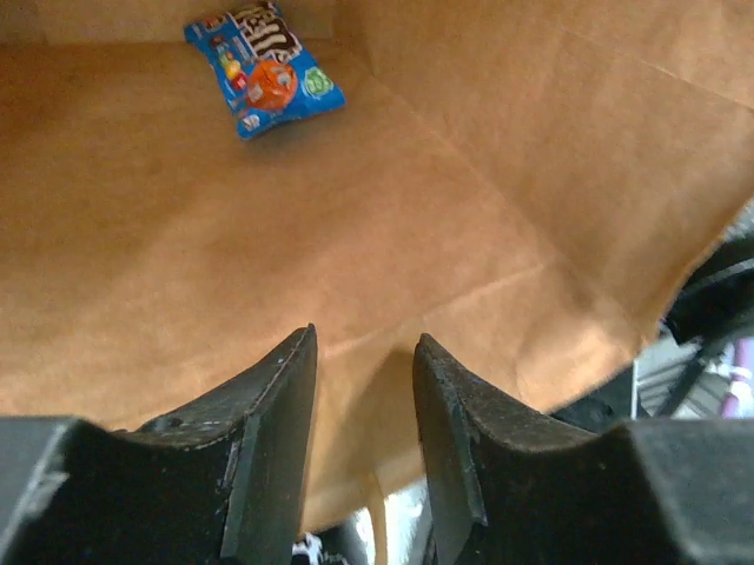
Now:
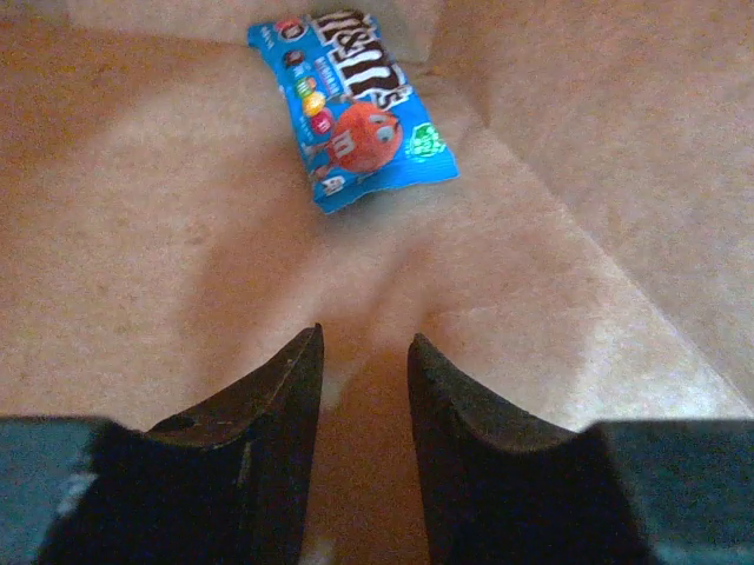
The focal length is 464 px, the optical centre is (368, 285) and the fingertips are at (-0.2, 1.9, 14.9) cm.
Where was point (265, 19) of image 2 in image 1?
[195, 19]
